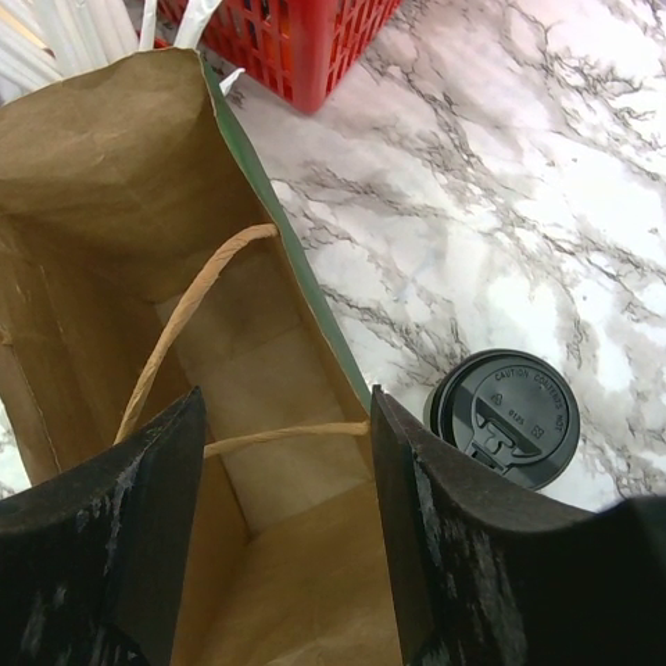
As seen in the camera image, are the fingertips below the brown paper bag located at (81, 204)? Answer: Yes.
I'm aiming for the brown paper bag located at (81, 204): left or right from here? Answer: Left.
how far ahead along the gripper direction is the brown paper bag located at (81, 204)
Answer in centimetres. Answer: 11.7 cm.
